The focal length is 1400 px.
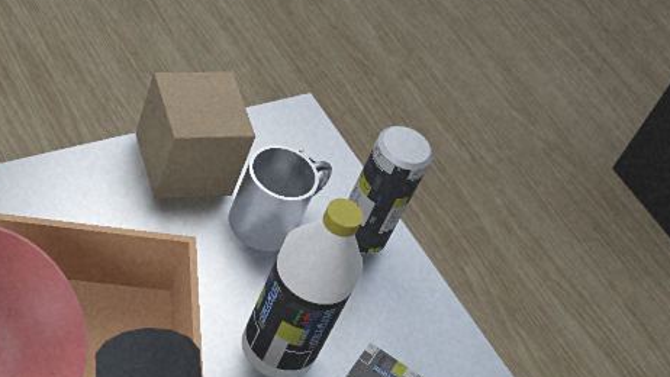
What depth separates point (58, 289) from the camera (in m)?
1.14

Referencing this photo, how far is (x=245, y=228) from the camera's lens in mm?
1316

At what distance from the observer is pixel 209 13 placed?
2561 mm

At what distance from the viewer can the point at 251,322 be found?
122.6 centimetres

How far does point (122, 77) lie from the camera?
2.38 m

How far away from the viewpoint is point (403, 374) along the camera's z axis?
1.25 metres

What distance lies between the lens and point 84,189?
1310 millimetres
